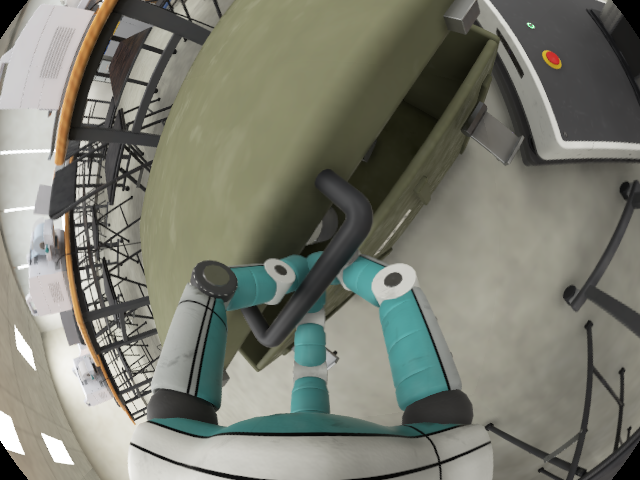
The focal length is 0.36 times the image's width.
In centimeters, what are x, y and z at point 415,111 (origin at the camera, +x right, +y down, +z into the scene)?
(26.2, -35.3, 51.9)

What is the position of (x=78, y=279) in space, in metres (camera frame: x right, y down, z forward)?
(-1.096, 0.179, 0.601)

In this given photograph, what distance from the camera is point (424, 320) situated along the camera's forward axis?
0.060m

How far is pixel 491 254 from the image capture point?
1.639ft

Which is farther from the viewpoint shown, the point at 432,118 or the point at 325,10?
the point at 432,118

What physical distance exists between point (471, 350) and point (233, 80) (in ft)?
2.677

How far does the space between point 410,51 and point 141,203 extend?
7.289ft

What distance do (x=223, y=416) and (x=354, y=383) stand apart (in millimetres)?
1420

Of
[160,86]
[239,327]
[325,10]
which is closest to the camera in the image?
[325,10]

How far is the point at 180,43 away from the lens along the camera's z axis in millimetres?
1219

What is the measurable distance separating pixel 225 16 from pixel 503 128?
0.451 m

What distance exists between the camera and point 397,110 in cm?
54.2

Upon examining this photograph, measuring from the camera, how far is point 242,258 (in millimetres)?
119

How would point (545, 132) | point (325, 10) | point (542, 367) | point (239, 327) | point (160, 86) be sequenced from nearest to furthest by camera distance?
point (325, 10) < point (239, 327) < point (545, 132) < point (542, 367) < point (160, 86)

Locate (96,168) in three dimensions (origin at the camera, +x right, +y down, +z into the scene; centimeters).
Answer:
(-486.6, -155.7, 306.4)

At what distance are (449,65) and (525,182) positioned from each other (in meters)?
0.419

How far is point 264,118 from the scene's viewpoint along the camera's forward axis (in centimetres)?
11.0

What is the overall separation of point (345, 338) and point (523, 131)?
2.693 feet

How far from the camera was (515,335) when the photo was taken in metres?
0.464

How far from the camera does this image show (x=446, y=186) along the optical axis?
0.545m

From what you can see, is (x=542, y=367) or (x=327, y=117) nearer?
(x=327, y=117)

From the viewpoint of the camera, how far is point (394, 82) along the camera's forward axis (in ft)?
0.295

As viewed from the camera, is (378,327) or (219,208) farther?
(378,327)
